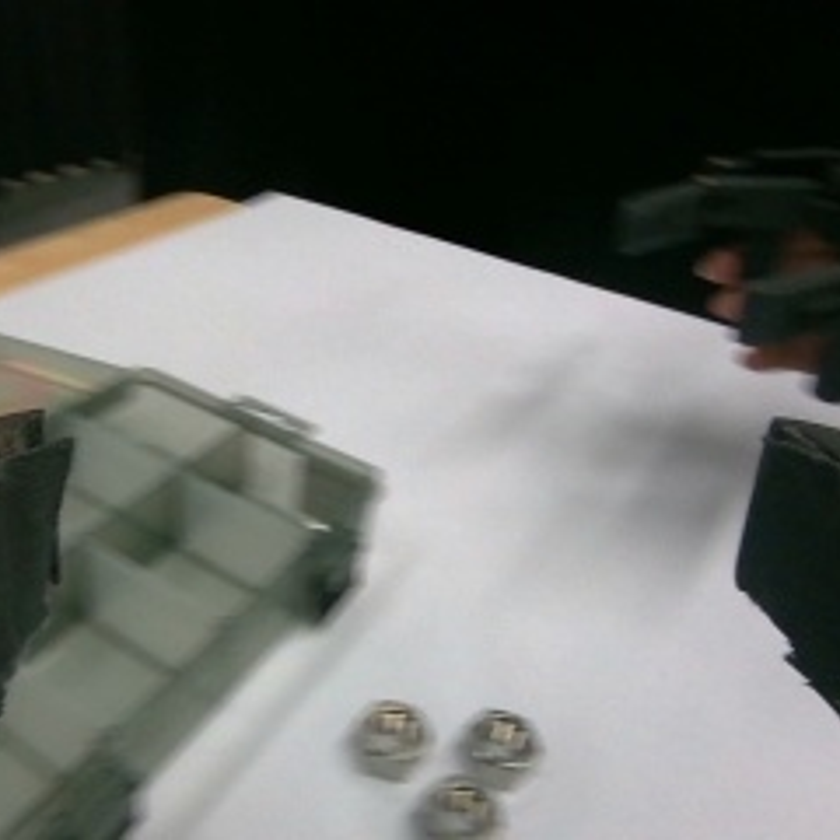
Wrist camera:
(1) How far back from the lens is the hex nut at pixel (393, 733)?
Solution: roughly 24.3 cm
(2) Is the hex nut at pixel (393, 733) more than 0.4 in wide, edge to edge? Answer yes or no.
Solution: yes
